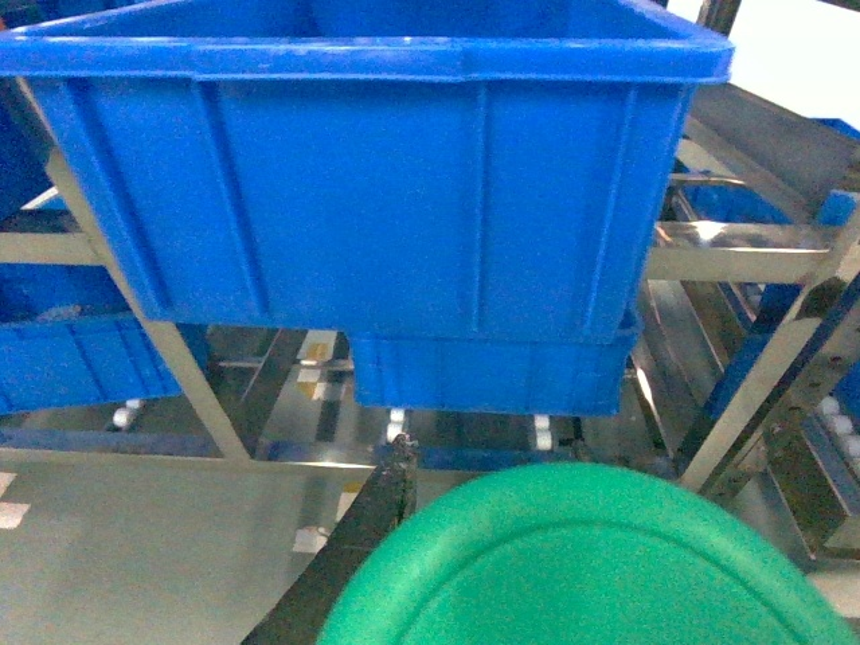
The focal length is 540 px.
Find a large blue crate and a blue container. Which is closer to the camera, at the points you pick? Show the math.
Large blue crate: pixel (75, 348), depth ≈ 80.2 cm
Blue container: pixel (432, 168), depth ≈ 26.8 cm
Comparison: 26.8 < 80.2
Answer: blue container
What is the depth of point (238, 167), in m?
0.28
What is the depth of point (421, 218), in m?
0.29
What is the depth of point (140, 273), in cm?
32.1
